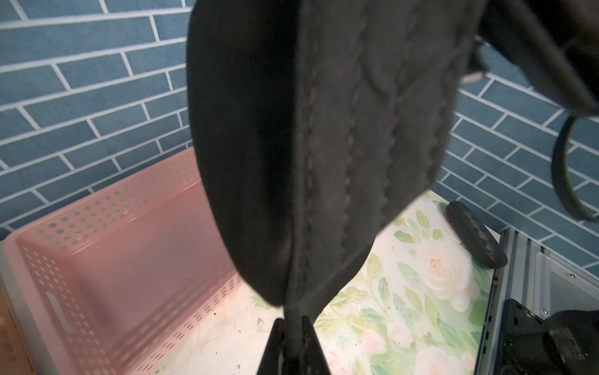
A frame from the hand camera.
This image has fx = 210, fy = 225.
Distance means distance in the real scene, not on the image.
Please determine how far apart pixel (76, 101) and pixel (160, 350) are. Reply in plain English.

A string stretched from pixel (76, 101) to pixel (160, 350) would measure 0.383 metres.

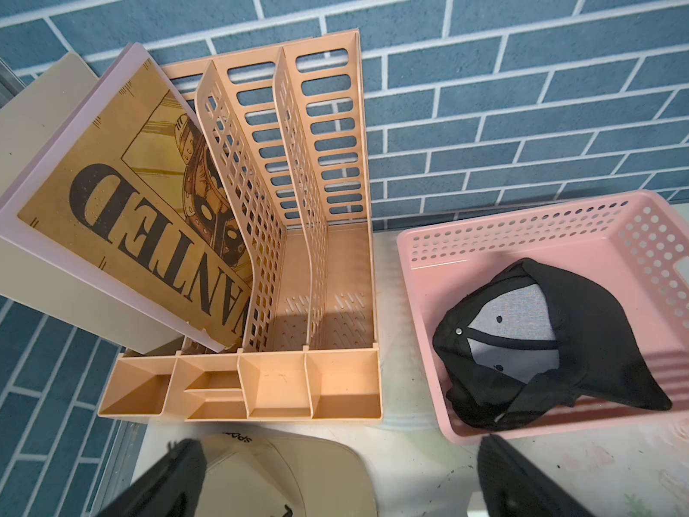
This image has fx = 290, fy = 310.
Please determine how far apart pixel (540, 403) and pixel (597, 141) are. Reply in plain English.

A string stretched from pixel (540, 403) to pixel (597, 141) would measure 0.350 metres.

